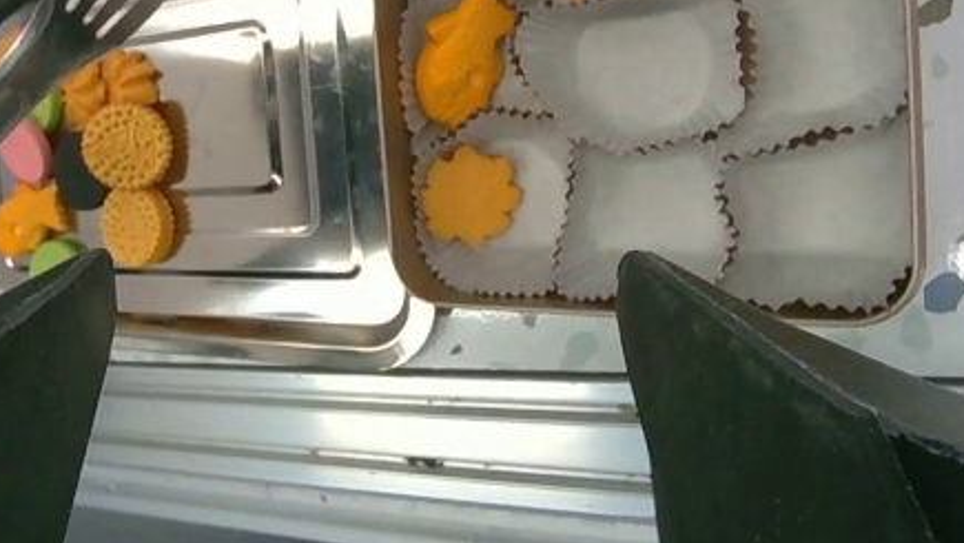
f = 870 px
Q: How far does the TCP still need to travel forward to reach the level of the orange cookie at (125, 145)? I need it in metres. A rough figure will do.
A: 0.23
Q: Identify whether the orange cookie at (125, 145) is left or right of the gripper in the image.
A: left
